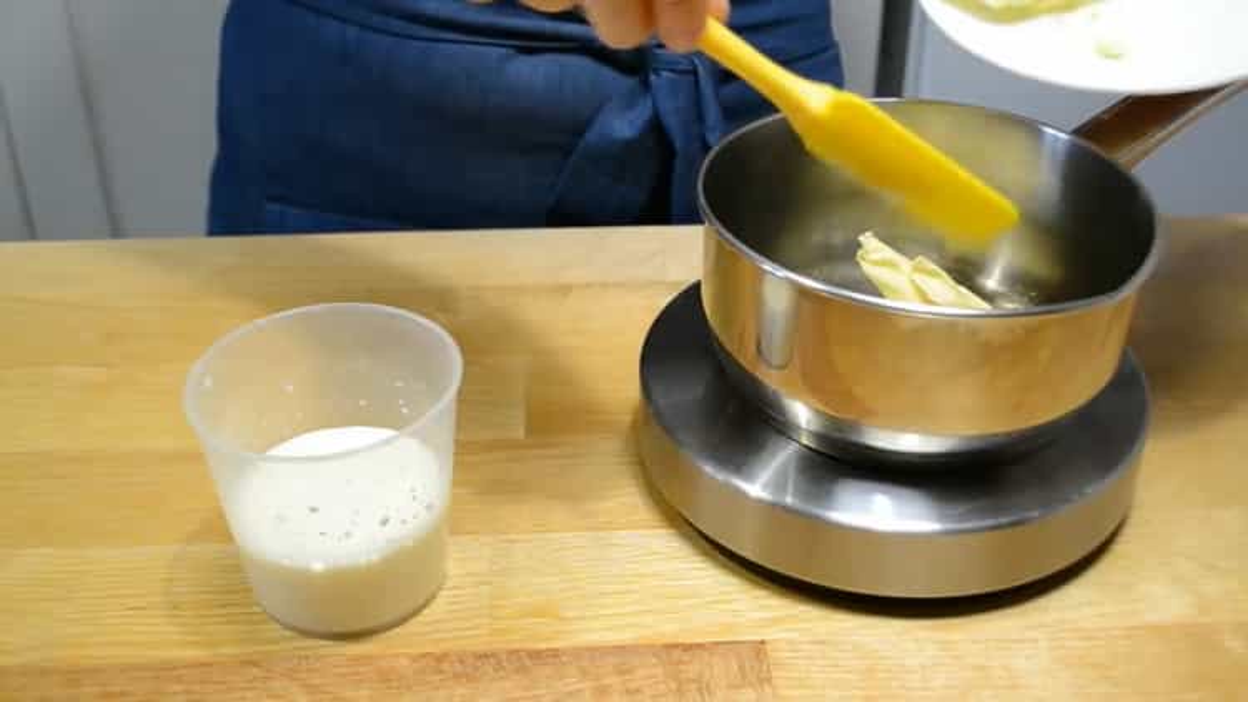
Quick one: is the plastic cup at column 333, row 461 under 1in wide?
no
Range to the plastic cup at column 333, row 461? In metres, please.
0.68m
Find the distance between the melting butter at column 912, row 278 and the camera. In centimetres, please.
78cm
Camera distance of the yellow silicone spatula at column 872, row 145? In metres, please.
0.75m
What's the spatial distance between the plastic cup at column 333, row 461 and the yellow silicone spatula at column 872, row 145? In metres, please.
0.23m
